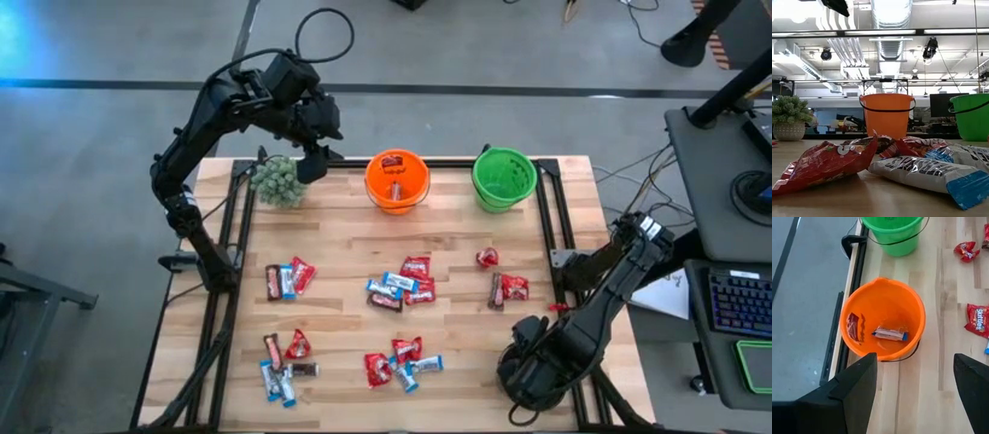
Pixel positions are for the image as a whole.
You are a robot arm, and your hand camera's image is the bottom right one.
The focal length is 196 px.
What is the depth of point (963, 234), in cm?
57.5
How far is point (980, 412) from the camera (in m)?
0.08
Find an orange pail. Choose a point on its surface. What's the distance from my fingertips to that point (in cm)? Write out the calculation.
Where the fingertips would meet: pixel (916, 361), depth ≈ 11.0 cm
Orange pail: pixel (884, 325), depth ≈ 50.4 cm
Ahead = object depth - fingertip depth = 50.4 - 11.0 = 39.4 cm
Right of the fingertips ≈ -4.6 cm
Down from the fingertips ≈ -2.3 cm
Straight-line distance = √(ahead² + right² + down²) = √(39.4² + (-4.6)² + (-2.3)²) = 39.7 cm
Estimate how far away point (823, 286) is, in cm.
161.1
